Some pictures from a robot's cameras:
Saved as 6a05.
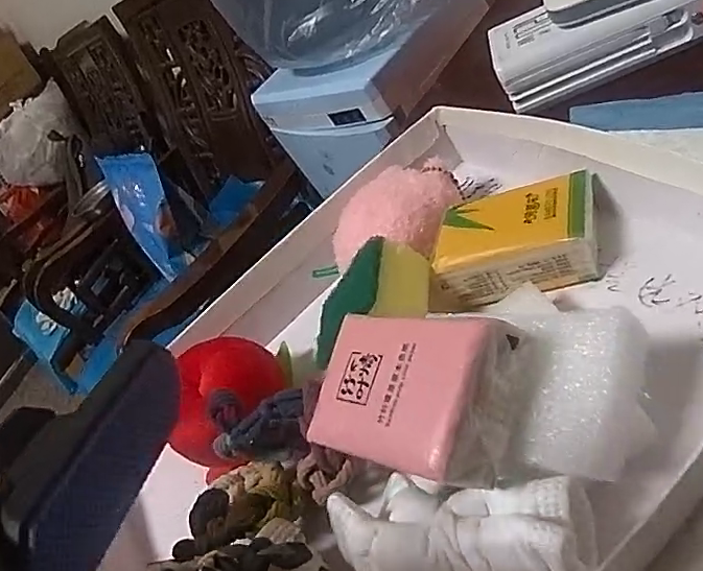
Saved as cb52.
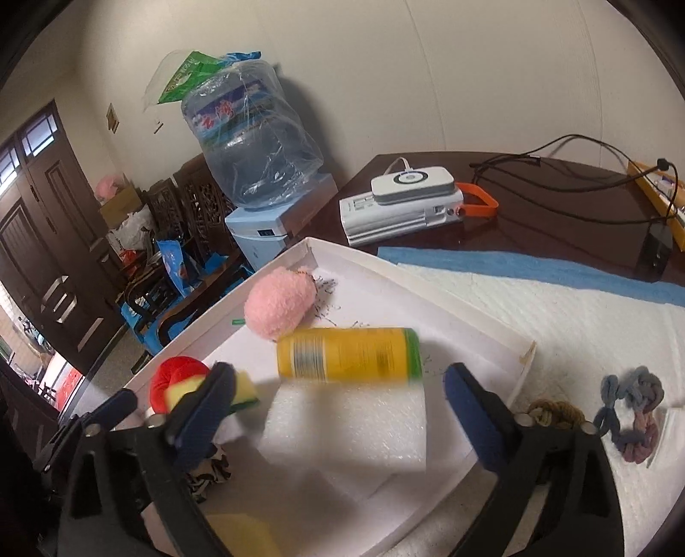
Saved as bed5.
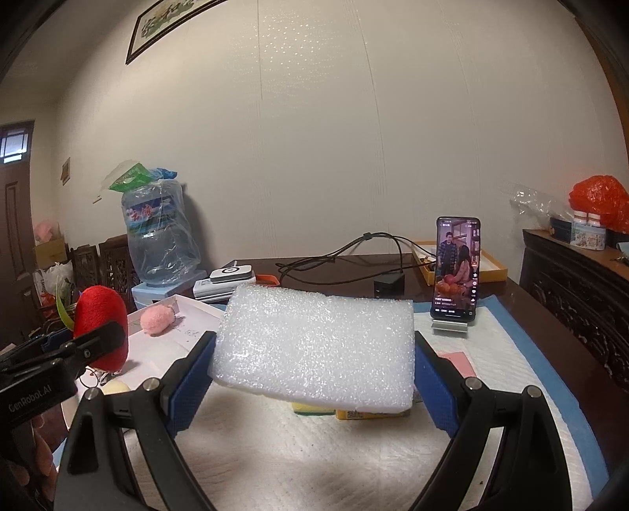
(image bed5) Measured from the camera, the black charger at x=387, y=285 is 0.432m away.
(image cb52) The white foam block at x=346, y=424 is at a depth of 0.126m.
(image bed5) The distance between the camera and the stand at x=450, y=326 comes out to 0.302m.
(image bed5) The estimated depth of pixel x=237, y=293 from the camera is 0.119m.
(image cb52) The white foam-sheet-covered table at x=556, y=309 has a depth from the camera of 0.169m.
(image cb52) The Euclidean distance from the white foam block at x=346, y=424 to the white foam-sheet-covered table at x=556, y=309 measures 0.194m.
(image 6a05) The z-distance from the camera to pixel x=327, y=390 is 0.225m.
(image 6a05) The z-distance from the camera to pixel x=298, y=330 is 0.364m.
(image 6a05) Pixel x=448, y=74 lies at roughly 0.485m from the camera.
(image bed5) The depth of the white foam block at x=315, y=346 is 0.100m.
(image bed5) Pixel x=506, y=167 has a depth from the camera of 0.572m.
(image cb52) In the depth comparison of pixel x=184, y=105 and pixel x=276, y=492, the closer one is pixel x=276, y=492.
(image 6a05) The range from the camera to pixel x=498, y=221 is 0.280m.
